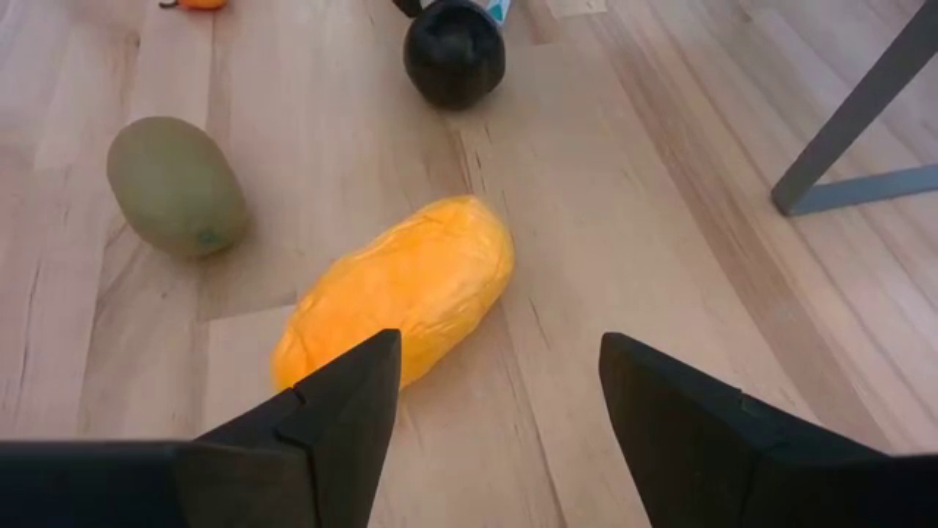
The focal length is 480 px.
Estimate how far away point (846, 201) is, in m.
0.251
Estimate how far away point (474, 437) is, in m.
0.191
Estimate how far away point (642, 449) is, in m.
0.086
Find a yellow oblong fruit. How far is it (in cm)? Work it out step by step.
Pixel: (421, 283)
Endpoints: (345, 257), (439, 360)
Apparent size = √((439 − 345)² + (360 − 257)²) = 139 px
Real size ≈ 5.3 cm
Distance = focal length × real size / apparent size = 480 × 5.3 / 139 = 18.3 cm
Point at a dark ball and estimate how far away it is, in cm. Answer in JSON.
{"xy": [455, 44], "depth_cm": 24.9}
